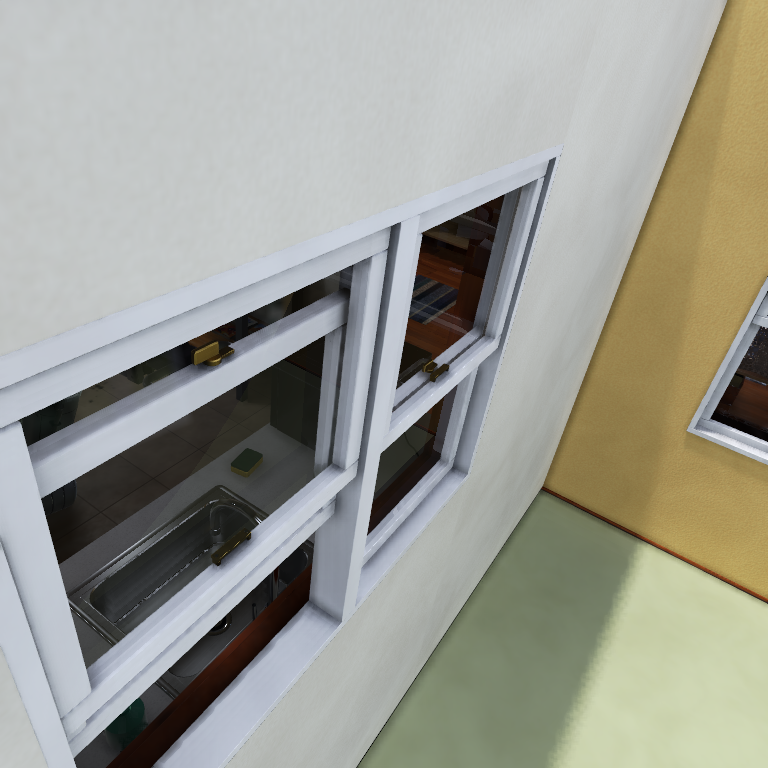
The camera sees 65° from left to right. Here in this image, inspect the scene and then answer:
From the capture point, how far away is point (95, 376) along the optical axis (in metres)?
0.492

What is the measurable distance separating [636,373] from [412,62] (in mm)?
2511

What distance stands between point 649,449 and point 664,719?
1.182 m

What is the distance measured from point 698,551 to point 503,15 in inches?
118.55

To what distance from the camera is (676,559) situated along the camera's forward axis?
10.322ft

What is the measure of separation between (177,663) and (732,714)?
224.7 centimetres

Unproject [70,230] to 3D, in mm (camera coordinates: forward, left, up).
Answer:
(410, 212, 104)

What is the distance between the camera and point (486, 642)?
2.607 metres

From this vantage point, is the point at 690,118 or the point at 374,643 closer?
the point at 374,643

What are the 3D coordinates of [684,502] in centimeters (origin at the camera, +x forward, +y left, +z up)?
(301.2, -149.1, -58.8)

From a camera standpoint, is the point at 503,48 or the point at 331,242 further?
the point at 503,48

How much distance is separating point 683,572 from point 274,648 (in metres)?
2.579

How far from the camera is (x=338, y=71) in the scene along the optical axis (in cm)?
57.1

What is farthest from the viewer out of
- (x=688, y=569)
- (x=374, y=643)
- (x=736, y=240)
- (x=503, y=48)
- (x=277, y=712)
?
(x=688, y=569)

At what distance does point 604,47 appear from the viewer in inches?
47.36

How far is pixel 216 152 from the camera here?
0.488 metres

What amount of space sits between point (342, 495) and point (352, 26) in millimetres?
762

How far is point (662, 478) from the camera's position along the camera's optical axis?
3.023 meters

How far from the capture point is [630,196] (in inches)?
82.45

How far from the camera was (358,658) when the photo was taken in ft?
5.019

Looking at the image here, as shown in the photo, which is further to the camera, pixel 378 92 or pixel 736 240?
pixel 736 240

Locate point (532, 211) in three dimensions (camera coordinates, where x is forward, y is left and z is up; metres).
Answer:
(1.281, -0.313, 0.364)

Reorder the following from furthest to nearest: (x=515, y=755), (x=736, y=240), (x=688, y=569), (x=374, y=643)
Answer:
(x=688, y=569) > (x=736, y=240) > (x=515, y=755) > (x=374, y=643)
